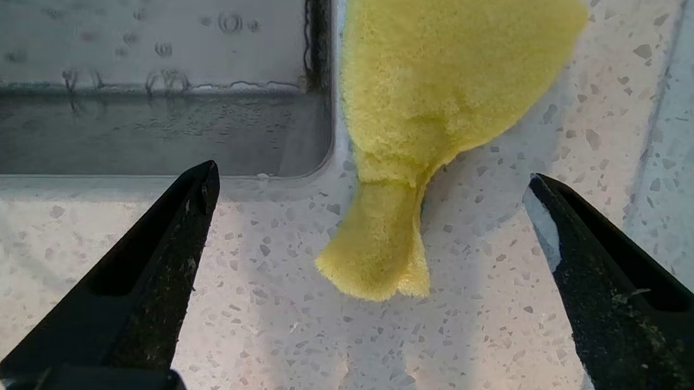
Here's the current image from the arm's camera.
In terms of distance to the camera, between pixel (587, 239) and the steel sink at (118, 62) the larger belongs to the steel sink at (118, 62).
From where the picture was taken, the speckled counter at (246, 324) is about 15.0cm away.
The Euclidean distance from pixel (290, 67) to the speckled counter at (246, 324) measures 24.1cm.
A straight line from the steel sink at (118, 62) to the sponge at (438, 95) would be 32.3cm long.
The distance between the lens and the sponge at (438, 95) is 11.0cm.
Pixel (642, 331) is at a depth of 7.1cm.
